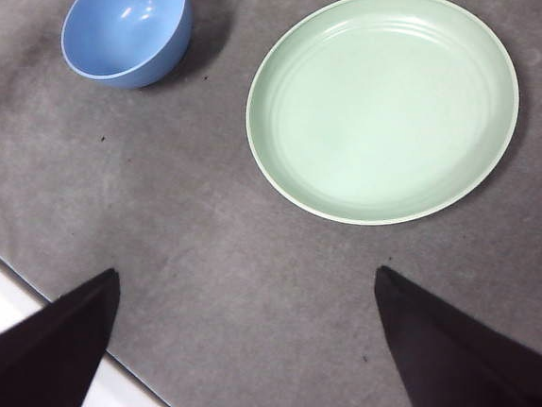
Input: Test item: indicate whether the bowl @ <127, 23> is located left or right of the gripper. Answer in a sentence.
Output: Relative to the end effector, the bowl @ <127, 23> falls on the left.
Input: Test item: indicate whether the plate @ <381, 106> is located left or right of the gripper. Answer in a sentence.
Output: Relative to the end effector, the plate @ <381, 106> falls on the right.
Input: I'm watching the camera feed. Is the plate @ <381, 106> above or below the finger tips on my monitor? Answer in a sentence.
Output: In the image, the plate @ <381, 106> is above the finger tips.
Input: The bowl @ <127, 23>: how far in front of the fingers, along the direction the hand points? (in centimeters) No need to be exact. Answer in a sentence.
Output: Only counting the approach direction, the bowl @ <127, 23> is forward of the fingertip plane by 39 centimeters.
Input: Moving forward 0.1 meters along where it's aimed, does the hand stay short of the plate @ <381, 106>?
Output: yes
